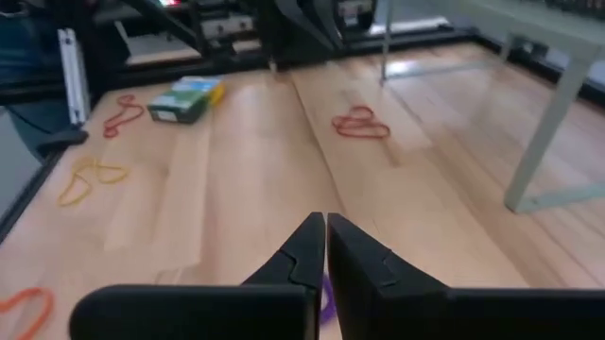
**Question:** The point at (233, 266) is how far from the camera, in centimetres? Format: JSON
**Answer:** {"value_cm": 25.9}

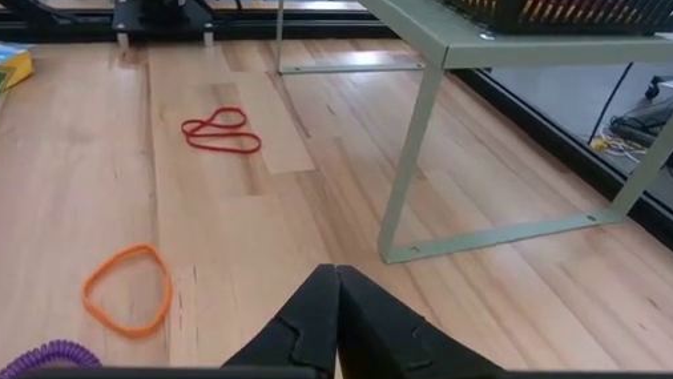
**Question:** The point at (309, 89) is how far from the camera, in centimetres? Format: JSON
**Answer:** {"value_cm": 50.5}

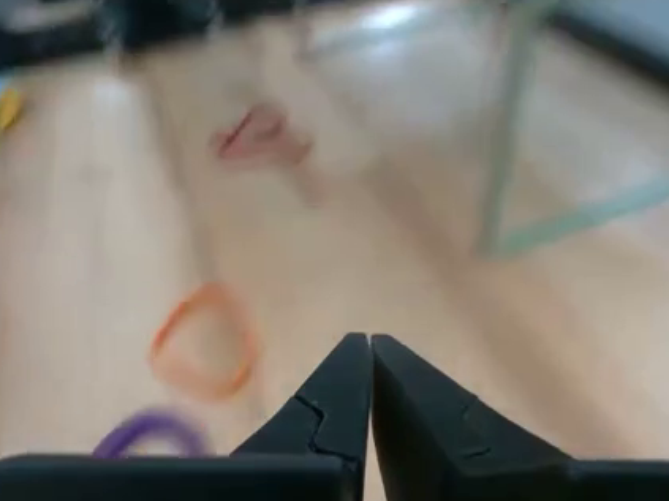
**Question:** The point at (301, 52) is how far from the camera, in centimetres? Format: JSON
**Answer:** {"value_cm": 51.3}

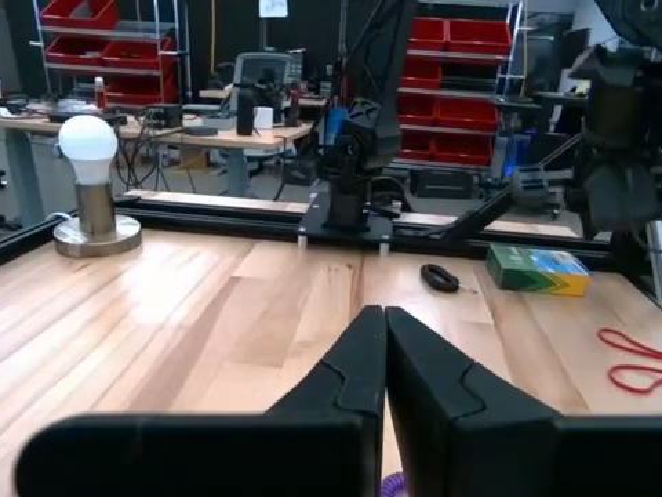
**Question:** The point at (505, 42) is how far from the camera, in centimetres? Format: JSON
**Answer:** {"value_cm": 360.3}

